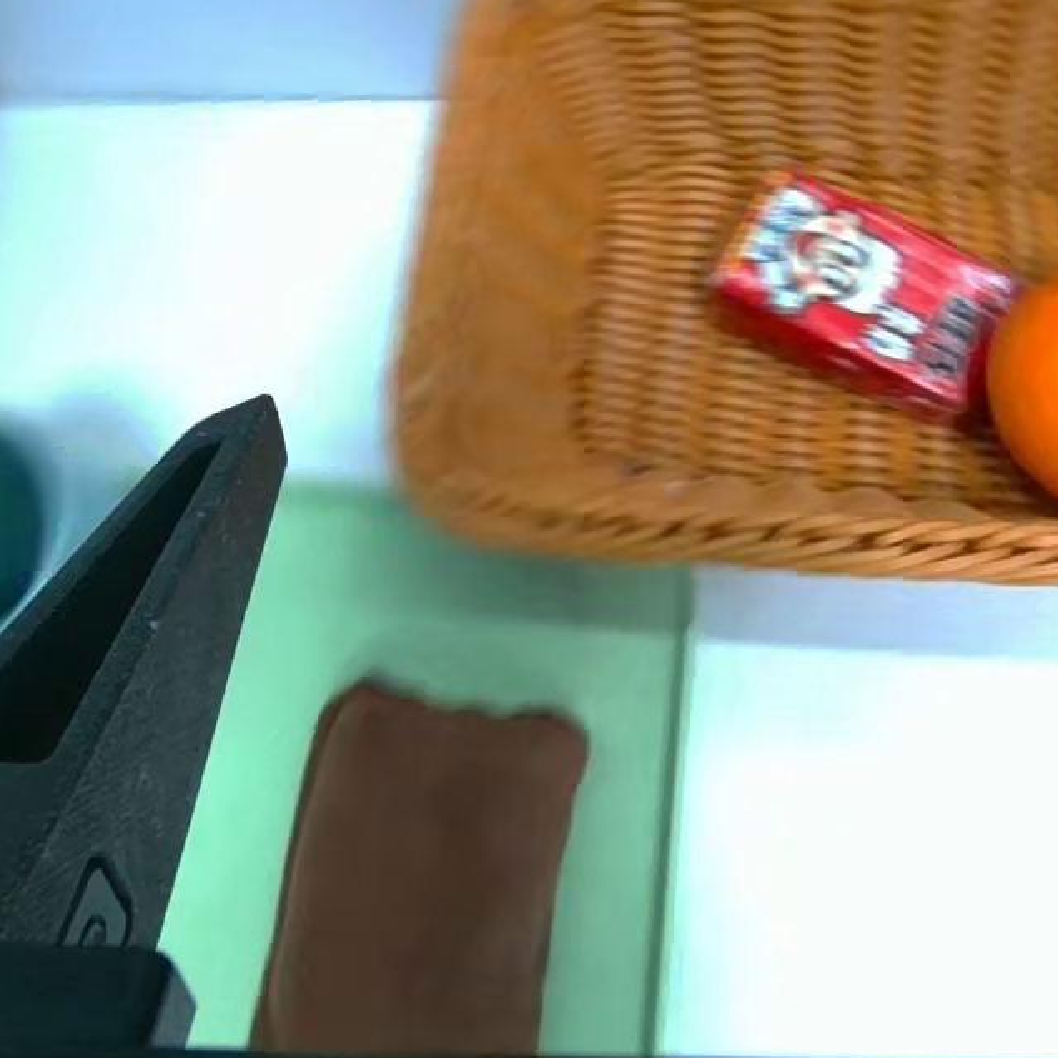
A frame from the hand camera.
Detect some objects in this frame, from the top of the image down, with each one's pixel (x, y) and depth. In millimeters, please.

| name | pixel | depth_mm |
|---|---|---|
| red snack box | [829, 278] | 340 |
| brown rectangular object | [421, 877] | 290 |

